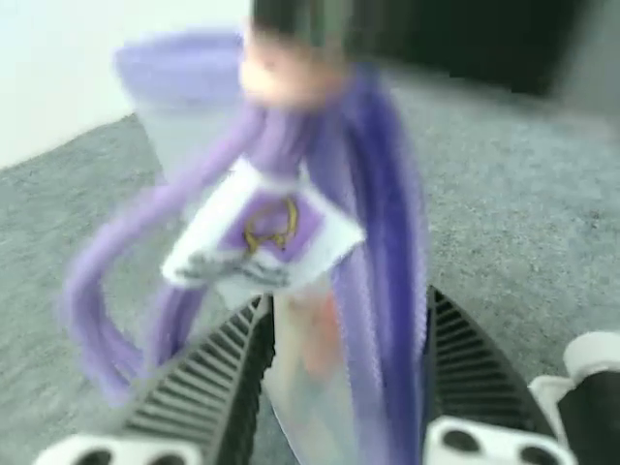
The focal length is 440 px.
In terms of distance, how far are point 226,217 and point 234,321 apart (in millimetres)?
32

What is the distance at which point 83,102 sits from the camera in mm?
497

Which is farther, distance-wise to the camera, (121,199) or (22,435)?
(121,199)

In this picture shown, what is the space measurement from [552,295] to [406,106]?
0.333 m

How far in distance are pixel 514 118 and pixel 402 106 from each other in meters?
0.140

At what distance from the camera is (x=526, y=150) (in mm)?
495

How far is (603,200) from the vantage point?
427mm

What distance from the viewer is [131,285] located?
1.116ft

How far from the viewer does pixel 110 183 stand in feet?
1.444

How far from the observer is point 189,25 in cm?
57.5

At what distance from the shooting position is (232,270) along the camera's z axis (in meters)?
0.103

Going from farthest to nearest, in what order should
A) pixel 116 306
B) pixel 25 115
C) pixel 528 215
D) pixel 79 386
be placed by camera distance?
pixel 25 115 > pixel 528 215 > pixel 116 306 > pixel 79 386

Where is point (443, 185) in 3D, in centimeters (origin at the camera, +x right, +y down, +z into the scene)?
(13.8, -4.8, 44.7)

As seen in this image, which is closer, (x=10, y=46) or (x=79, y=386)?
(x=79, y=386)

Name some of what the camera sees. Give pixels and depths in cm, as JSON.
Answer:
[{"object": "pouch", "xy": [381, 290], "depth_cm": 11.0}]

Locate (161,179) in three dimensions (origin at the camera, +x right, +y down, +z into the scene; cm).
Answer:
(-14.9, -5.4, 44.6)

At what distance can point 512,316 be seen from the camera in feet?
1.059

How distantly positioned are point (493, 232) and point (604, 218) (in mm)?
111
